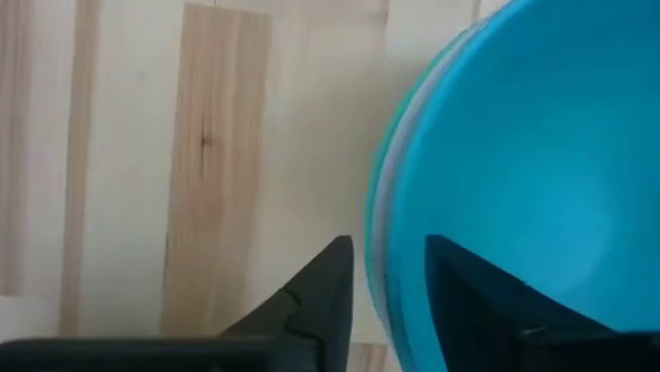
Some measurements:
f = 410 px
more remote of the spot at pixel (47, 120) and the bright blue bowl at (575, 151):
The spot at pixel (47, 120).
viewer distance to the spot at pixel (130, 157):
0.184 m.
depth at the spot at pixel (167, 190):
0.188 m.
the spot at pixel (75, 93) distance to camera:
0.179 m.
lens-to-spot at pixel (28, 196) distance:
0.183 m.
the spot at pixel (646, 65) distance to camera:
0.136 m.
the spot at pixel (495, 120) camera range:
0.143 m.
